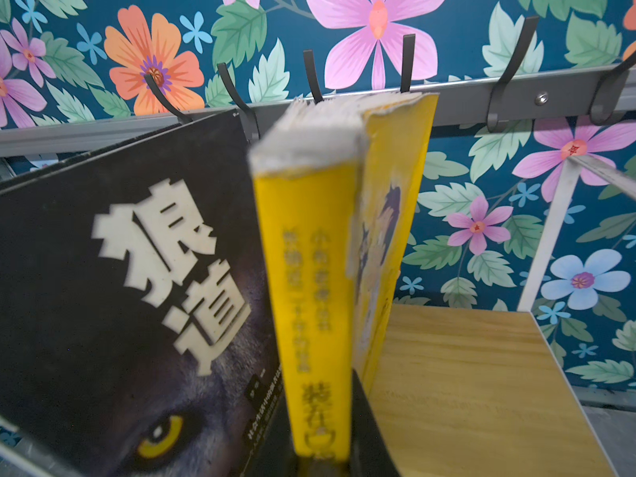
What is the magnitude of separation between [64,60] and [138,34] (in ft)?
0.37

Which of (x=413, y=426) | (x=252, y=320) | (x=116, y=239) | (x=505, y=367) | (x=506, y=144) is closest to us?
(x=116, y=239)

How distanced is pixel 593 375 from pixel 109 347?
59.4 centimetres

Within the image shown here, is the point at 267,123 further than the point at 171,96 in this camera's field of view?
No

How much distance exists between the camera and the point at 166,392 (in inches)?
5.05

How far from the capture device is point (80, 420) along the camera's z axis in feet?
0.33

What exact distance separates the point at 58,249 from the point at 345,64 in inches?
10.40

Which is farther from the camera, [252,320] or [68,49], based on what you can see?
[68,49]

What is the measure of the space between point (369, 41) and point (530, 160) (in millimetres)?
202

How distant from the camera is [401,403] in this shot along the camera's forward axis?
21.9 cm

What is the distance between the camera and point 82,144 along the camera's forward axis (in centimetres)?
34.5

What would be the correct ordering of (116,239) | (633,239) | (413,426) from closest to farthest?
1. (116,239)
2. (413,426)
3. (633,239)

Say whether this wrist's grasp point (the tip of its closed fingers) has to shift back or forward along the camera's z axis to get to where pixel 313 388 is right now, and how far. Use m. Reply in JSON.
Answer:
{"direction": "back", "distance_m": 0.042}

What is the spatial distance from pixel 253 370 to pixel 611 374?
0.53 metres

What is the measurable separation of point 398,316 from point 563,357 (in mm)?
313

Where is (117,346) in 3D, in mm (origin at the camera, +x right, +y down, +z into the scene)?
(-81, 41, 111)

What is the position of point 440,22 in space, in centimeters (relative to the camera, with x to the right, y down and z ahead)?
(10.8, -17.9, 23.1)

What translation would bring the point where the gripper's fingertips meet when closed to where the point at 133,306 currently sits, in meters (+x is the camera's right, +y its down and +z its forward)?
(-0.079, -0.020, 0.021)

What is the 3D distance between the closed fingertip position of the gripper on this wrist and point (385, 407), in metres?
0.15

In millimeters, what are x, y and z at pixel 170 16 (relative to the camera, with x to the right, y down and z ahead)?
(-151, -213, 270)

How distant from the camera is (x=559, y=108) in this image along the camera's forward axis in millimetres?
216

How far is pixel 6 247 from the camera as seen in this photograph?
8.4cm

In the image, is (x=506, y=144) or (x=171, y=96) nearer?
(x=506, y=144)

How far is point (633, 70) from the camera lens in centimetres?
19.7

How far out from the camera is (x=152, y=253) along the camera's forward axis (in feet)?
0.41

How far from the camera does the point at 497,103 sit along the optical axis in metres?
0.22

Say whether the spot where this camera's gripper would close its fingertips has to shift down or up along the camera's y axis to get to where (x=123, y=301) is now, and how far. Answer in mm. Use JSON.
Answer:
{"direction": "up", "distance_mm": 23}
